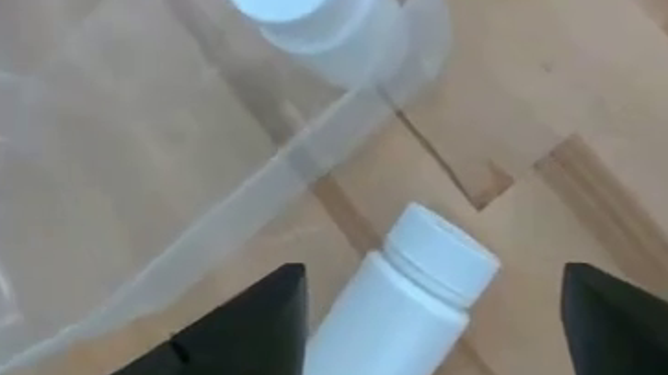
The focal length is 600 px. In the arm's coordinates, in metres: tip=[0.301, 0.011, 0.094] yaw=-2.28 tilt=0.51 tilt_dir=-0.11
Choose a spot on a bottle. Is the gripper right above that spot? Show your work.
Bottle: pixel (385, 337)
Spot straight below the gripper: (513, 262)
Gap right in the image ≈ -0.034 m
Gap up in the image ≈ -0.021 m
Image right, in the arm's axes = (cos(yaw), sin(yaw)) = (cos(-2.28), sin(-2.28)) = (-0.651, -0.759)
Image up, in the arm's axes = (-sin(yaw), cos(yaw)) = (0.759, -0.651)
Move = gap right × image right + gap up × image up = -0.034 × (-0.651, -0.759) + (-0.021) × (0.759, -0.651) = (0.006, 0.039) m
New position = tip + move = (0.301, 0.011) + (0.006, 0.039) = (0.307, 0.050) m
Length of the move = √(0.006² + 0.039²) = 0.039 m
Lined up (within 0.02 m)? 0.039 ≥ 0.02, so no
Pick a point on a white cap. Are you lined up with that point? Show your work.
White cap: pixel (435, 252)
Spot straight below the gripper: (513, 262)
Gap right in the image ≈ -0.020 m
Gap up in the image ≈ 0.004 m
Image right, in the arm's axes = (cos(yaw), sin(yaw)) = (cos(-2.28), sin(-2.28)) = (-0.651, -0.759)
Image up, in the arm's axes = (-sin(yaw), cos(yaw)) = (0.759, -0.651)
Move = gap right × image right + gap up × image up = -0.020 × (-0.651, -0.759) + 0.004 × (0.759, -0.651) = (0.016, 0.013) m
New position = tip + move = (0.301, 0.011) + (0.016, 0.013) = (0.317, 0.024) m
Length of the move = √(0.016² + 0.013²) = 0.021 m
Lined up (within 0.02 m)? 0.021 ≥ 0.02, so no
